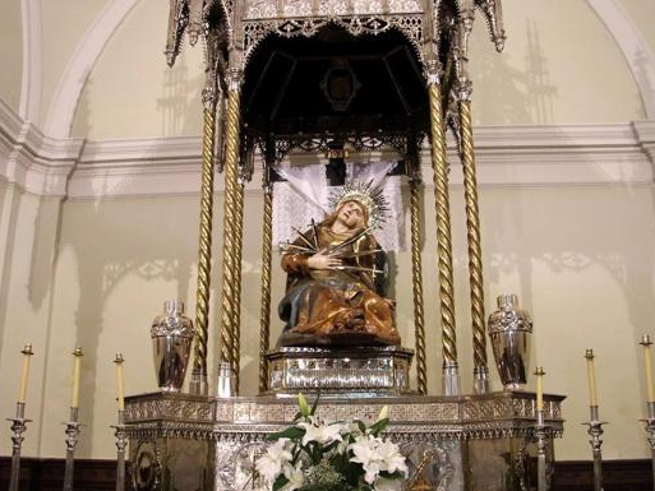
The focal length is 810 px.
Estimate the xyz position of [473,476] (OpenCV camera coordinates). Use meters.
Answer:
(0.88, 1.40, 4.91)

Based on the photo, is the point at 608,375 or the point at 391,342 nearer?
the point at 391,342

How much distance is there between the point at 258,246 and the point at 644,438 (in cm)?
407

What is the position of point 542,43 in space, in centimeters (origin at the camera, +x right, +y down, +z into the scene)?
(229, -215, 866)

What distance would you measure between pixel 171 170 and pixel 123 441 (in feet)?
13.9

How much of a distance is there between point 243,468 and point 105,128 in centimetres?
485

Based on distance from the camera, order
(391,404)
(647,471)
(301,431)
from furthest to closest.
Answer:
(647,471) → (391,404) → (301,431)

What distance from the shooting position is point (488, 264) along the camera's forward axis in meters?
7.98

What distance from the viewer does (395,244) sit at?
25.3ft

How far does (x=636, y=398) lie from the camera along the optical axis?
7.63 metres

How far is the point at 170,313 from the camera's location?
5536 millimetres

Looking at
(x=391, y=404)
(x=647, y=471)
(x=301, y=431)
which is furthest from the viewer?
(x=647, y=471)

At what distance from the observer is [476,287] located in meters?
5.52

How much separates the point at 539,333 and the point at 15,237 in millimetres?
5227

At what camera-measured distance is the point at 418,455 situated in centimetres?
504

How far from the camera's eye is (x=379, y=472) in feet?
10.8

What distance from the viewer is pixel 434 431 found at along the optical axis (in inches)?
199

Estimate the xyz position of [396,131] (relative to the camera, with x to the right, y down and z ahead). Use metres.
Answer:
(0.65, -1.07, 7.65)

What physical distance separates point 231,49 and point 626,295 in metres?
4.47

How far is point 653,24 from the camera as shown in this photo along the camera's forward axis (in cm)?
848

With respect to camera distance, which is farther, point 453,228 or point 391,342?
point 453,228

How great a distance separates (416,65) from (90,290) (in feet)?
12.9

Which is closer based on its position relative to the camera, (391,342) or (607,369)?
(391,342)
